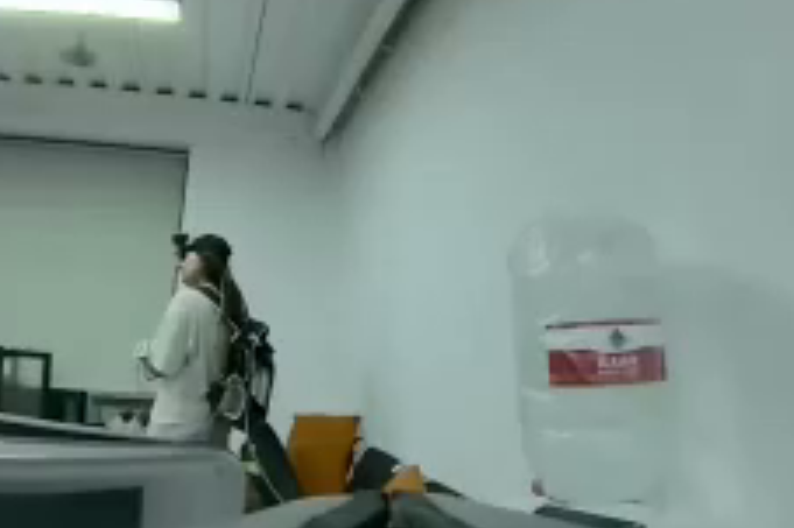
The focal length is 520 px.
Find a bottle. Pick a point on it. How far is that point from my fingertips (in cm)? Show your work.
Where the fingertips would meet: at (366, 482), depth ≈ 10.7 cm
Bottle: at (585, 281), depth ≈ 80.5 cm
Forward = object depth - fingertip depth = 80.5 - 10.7 = 69.8 cm
Right of the fingertips ≈ 30.3 cm
Down from the fingertips ≈ 2.1 cm
Straight-line distance = √(forward² + right² + down²) = √(69.8² + 30.3² + 2.1²) = 76.1 cm
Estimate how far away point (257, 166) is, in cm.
360.2
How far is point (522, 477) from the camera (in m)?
1.319
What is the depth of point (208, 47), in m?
2.976
